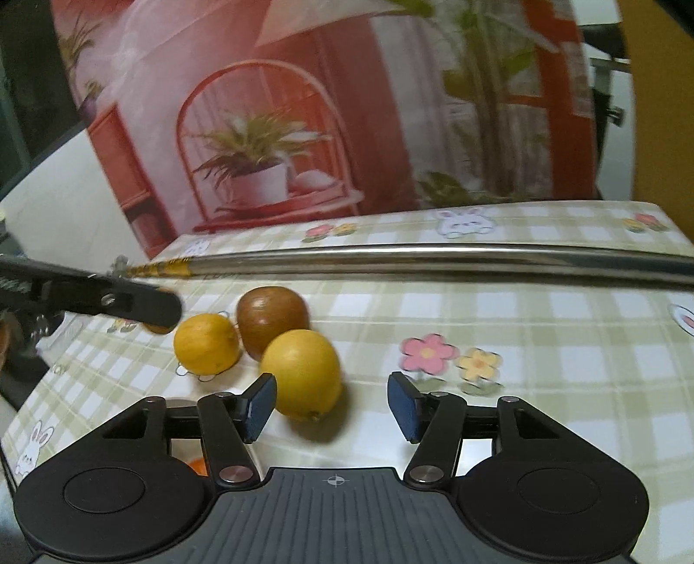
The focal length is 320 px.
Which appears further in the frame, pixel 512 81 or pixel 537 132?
pixel 537 132

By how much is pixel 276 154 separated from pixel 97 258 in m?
1.13

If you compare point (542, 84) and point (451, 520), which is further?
point (542, 84)

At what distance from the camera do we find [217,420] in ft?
0.27

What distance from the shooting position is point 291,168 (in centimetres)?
65.7

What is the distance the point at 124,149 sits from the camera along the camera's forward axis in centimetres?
69.4

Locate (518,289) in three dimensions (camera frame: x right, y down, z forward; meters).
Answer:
(0.163, -0.013, 0.253)

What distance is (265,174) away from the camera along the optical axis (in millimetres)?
678

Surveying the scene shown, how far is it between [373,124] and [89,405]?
0.65 m

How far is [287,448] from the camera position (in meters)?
0.20

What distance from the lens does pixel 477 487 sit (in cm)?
4.9

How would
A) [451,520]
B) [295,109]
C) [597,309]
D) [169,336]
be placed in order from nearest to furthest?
[451,520] < [597,309] < [169,336] < [295,109]

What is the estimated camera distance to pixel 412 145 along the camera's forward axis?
0.56 m

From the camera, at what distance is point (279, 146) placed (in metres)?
0.63

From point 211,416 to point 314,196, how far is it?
2.163 ft

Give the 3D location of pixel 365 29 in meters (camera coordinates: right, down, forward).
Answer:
(0.057, -0.488, 0.423)

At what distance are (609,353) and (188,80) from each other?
843 millimetres

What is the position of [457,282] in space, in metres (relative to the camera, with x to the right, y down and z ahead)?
(0.115, -0.020, 0.287)

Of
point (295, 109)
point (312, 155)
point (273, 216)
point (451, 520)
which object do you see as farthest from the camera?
point (273, 216)

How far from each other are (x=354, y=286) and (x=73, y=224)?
147.5 cm

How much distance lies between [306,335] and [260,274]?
0.704 feet

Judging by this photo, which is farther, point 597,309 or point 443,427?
point 597,309

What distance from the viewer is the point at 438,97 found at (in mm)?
480
